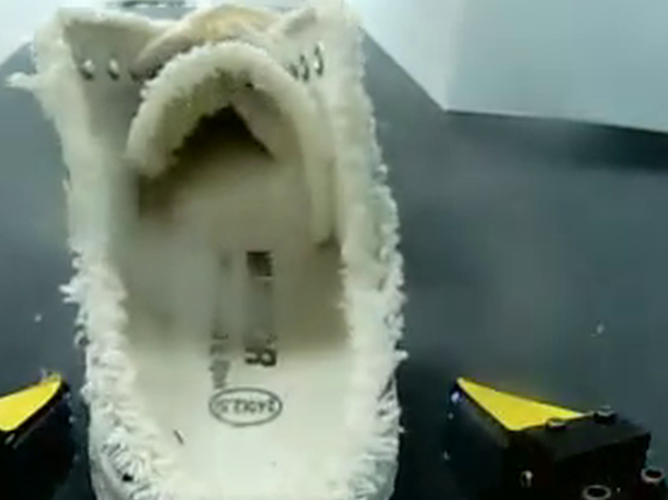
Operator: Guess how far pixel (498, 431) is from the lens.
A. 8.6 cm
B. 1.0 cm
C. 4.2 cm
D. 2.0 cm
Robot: A. 8.6 cm
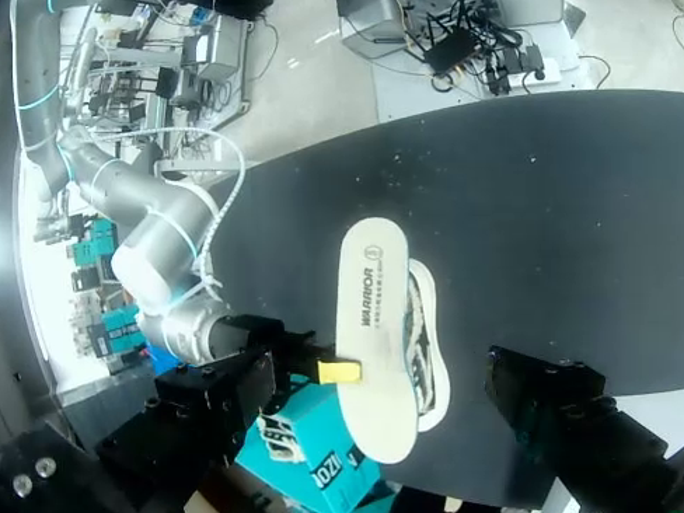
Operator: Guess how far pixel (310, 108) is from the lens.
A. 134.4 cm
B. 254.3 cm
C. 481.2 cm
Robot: A. 134.4 cm
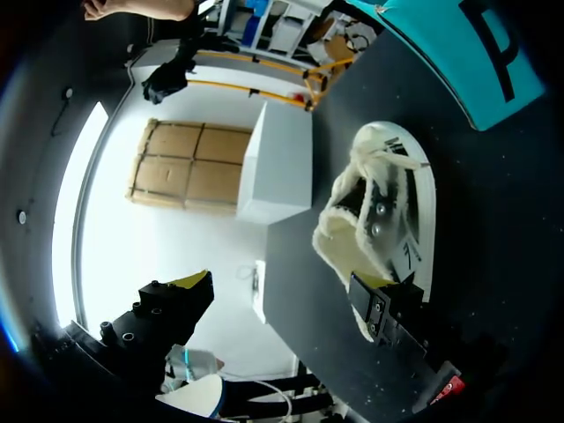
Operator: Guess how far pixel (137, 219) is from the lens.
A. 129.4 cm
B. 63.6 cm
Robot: A. 129.4 cm
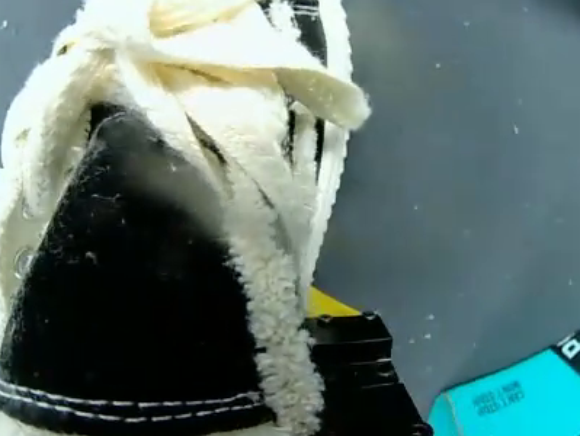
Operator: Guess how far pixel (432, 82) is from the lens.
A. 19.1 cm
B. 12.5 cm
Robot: B. 12.5 cm
